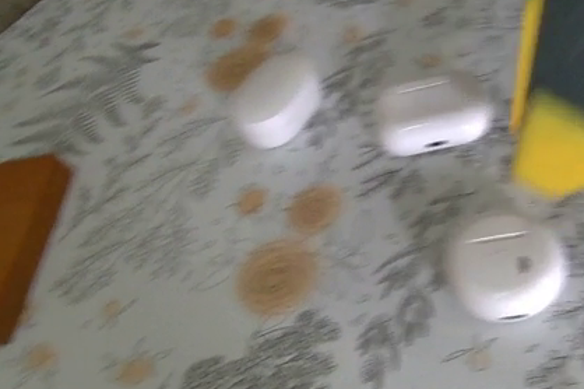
A gripper closing on the round charging case at (509, 266) needs an opening of about 1.9 inches.
Comparing the round charging case at (509, 266) with the oblong case at (433, 115), the nearer to the camera is the round charging case.
The estimated length of the oblong case at (433, 115) is 2.2 inches.
The actual distance between the round charging case at (509, 266) and the oblong case at (433, 115) is close to 3.7 inches.
